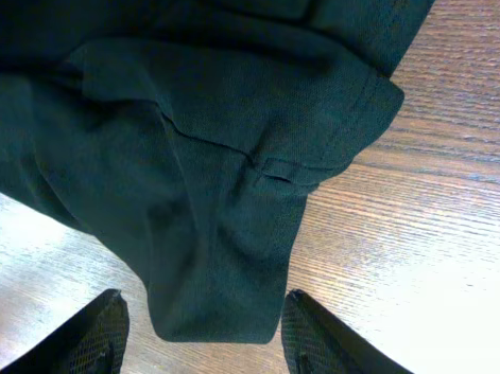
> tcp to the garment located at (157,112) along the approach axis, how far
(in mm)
Approx. 137mm.
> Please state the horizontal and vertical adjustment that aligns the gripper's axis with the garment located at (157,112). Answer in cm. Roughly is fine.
Left by 3cm and up by 2cm.
